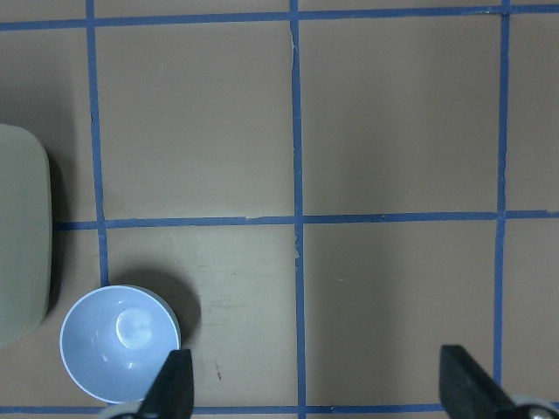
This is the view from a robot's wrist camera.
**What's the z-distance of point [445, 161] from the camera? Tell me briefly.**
Point [445, 161] appears at a camera distance of 46.8 centimetres.

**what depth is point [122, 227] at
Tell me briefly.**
The distance between the lens and point [122, 227] is 49.2 centimetres.

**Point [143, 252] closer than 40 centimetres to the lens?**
No.

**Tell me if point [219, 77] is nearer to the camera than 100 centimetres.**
Yes.

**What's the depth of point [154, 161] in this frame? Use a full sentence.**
The distance from the camera to point [154, 161] comes out to 48.3 centimetres.

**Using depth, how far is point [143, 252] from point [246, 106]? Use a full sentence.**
The segment joining point [143, 252] and point [246, 106] has a length of 21.7 centimetres.

